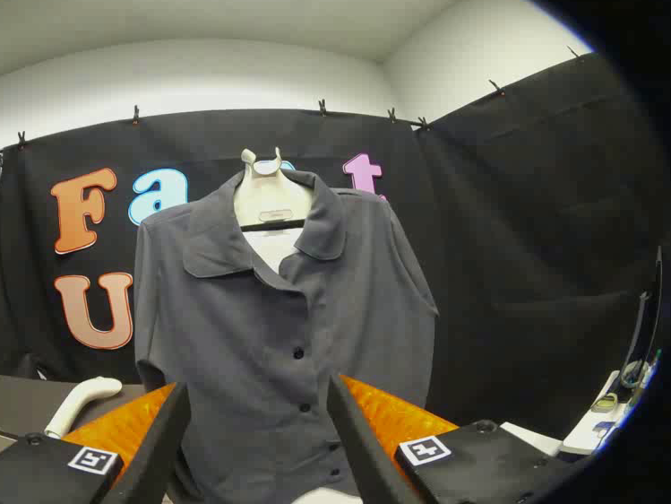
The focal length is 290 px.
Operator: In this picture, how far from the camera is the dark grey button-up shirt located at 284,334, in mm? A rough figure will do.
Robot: 353 millimeters.
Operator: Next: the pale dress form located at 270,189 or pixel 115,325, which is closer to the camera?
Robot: The pale dress form located at 270,189.
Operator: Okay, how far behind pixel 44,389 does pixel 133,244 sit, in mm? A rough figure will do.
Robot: 509 millimeters.
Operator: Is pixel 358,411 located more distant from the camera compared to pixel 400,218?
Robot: No.
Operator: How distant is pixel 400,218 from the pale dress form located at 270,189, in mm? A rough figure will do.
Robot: 911 millimeters.
